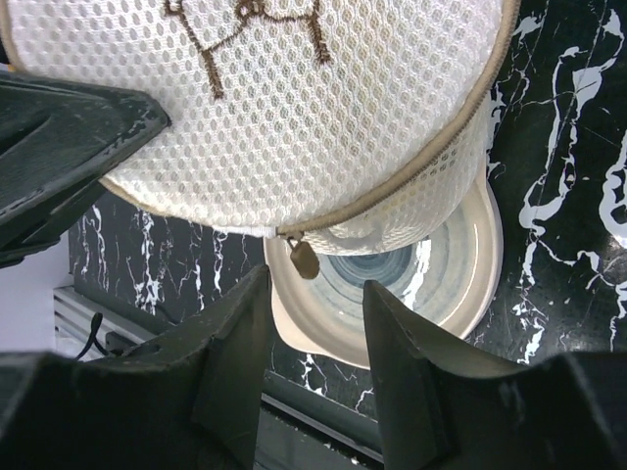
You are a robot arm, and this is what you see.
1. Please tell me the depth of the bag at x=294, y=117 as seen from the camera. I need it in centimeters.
12.6 cm
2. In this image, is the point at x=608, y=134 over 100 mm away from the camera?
Yes
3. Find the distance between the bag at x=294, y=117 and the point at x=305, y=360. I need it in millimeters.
267 mm
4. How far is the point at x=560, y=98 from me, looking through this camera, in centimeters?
21.6 cm
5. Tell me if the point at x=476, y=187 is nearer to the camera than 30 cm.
Yes
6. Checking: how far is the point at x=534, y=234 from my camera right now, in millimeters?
230 mm
